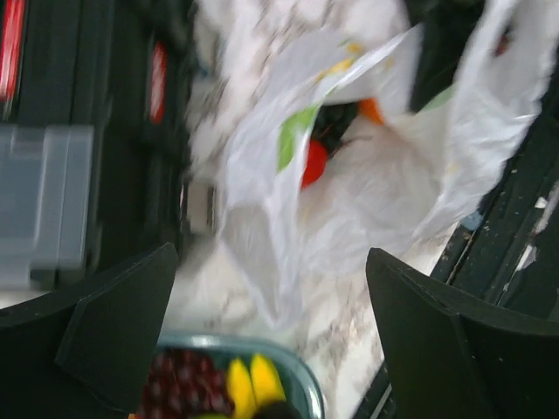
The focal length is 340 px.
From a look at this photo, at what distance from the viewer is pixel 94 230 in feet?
0.842

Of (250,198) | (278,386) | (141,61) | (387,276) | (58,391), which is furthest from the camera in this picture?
(278,386)

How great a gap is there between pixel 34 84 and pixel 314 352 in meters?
0.407

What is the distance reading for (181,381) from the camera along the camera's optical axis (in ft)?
1.182

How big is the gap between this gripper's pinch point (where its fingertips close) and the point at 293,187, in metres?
0.096

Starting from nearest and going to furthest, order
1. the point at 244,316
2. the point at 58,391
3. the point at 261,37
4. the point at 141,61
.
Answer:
the point at 58,391, the point at 141,61, the point at 244,316, the point at 261,37

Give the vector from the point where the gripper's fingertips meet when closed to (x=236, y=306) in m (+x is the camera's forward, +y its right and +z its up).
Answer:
(0.299, -0.053, -0.104)

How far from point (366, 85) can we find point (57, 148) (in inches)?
10.66

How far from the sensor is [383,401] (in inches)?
16.96

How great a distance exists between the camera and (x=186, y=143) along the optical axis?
37.5 cm

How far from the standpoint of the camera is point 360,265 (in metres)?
0.452

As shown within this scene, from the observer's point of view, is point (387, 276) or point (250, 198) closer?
point (387, 276)

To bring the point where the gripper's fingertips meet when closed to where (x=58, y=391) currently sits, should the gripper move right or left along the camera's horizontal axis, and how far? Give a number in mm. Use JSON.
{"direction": "left", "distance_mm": 42}

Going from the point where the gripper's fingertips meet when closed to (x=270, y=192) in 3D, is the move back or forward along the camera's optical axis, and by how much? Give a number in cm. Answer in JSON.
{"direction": "forward", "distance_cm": 9.3}

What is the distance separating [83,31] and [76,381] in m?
0.296

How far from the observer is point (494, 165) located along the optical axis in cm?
27.7

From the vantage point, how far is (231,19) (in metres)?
0.500

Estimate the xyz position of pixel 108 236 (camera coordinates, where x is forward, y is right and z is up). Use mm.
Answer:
(264, -134, -18)

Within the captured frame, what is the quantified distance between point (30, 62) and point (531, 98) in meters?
0.403

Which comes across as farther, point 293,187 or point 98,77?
point 98,77

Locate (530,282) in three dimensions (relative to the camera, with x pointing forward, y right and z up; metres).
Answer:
(0.442, 0.326, -0.090)

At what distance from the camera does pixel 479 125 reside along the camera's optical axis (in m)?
0.260

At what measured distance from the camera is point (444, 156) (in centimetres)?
27.4

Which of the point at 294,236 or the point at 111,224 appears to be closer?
the point at 294,236

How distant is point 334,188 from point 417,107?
157 mm

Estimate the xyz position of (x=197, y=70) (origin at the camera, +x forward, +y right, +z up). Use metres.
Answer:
(0.482, -0.119, 0.203)

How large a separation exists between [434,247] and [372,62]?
275 mm
